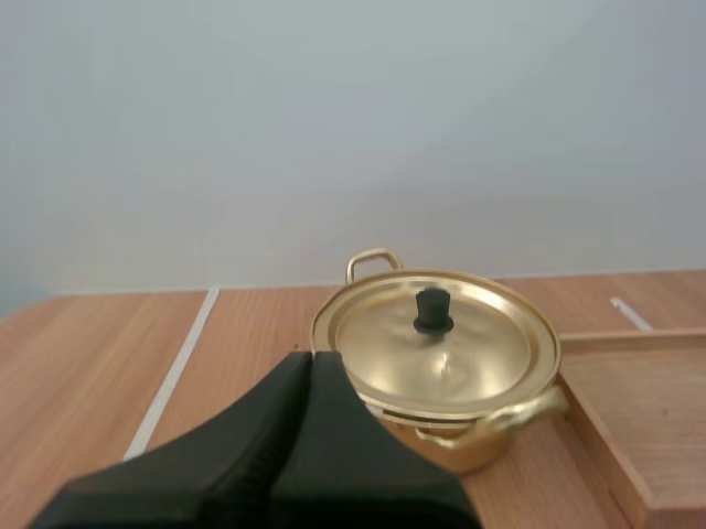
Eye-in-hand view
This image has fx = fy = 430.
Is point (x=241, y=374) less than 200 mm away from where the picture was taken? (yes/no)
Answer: no
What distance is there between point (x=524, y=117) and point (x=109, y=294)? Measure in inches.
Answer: It comes to 19.6 in.
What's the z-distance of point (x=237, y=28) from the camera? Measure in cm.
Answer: Close to 38.5 cm.
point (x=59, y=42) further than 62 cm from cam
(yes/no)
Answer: no
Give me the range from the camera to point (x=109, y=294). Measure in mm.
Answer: 496 mm or so.
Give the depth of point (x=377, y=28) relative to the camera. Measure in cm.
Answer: Looks like 38.9 cm.
